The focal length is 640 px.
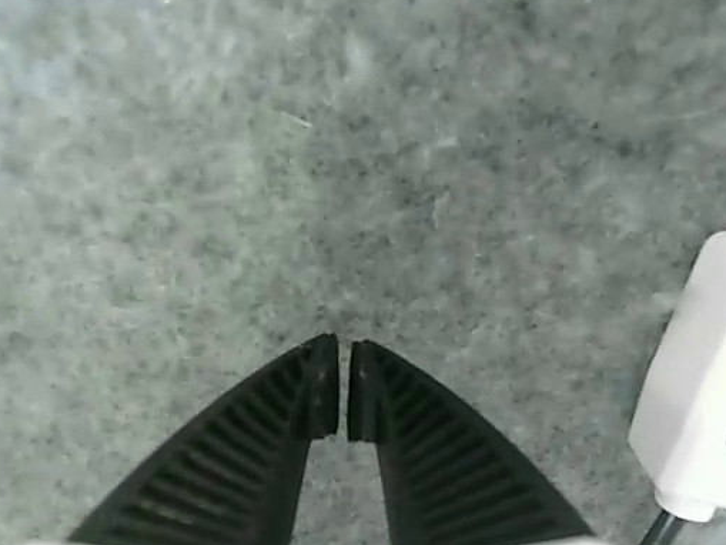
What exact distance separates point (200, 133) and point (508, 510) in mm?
81

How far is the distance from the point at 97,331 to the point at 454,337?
0.071m

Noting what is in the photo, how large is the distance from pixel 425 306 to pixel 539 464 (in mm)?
45

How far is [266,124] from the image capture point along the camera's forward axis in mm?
116

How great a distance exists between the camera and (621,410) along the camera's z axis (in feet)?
0.443

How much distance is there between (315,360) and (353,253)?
0.022 metres

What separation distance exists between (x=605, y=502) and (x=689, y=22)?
0.101 meters

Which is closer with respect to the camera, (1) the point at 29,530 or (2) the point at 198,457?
(2) the point at 198,457

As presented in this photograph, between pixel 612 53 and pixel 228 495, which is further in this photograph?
pixel 612 53

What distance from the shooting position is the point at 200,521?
0.085 meters

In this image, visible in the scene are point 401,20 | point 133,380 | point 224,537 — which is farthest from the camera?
point 133,380

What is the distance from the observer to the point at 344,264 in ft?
0.410

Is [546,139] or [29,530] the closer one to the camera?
[546,139]

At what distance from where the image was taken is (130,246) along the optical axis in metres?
0.124

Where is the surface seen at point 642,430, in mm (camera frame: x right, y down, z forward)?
(57, 32, 130)

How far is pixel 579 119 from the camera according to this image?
0.379 feet

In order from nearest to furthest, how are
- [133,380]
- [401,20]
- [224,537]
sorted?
[224,537], [401,20], [133,380]

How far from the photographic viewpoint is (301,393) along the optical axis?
0.110m

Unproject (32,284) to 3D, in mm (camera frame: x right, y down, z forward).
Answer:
(-63, 2, 127)

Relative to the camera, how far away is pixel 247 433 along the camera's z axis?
101 millimetres

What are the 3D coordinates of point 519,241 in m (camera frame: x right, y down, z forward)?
(0.030, -0.006, 0.123)

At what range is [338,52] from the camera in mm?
112

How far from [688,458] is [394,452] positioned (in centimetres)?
5.7
